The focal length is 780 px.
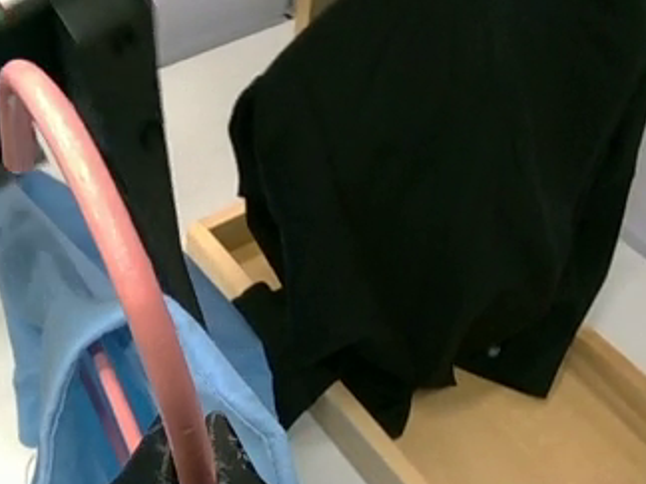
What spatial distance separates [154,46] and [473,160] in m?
0.336

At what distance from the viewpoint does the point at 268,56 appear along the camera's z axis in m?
1.036

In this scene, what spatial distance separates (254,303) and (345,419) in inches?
5.15

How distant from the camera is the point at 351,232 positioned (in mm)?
500

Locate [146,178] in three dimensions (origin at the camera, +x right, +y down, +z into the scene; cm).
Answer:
(-5.0, -1.8, 21.8)

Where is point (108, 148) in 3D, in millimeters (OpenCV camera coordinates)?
(-57, -25, 206)

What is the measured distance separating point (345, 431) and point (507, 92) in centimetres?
28.8

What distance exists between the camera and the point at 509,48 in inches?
18.99

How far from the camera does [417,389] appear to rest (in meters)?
0.697

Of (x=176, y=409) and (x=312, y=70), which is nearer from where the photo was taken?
(x=176, y=409)

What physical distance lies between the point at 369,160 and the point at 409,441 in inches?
11.51

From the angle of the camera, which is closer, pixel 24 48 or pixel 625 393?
pixel 24 48

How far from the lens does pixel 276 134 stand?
415 millimetres

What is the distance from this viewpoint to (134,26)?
188 mm

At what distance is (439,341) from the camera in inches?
23.78

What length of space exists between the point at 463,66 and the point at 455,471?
0.340 meters

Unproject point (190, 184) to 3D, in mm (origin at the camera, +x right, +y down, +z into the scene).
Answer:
(-146, -63, 854)

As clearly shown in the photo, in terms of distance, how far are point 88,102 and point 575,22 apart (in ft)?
1.300

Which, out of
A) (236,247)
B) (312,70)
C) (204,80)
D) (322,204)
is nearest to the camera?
(312,70)

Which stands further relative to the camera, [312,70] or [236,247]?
[236,247]

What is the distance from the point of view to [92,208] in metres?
0.099

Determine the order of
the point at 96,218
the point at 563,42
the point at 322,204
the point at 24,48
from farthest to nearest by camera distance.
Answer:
the point at 563,42
the point at 322,204
the point at 24,48
the point at 96,218

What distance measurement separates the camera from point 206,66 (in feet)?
3.301
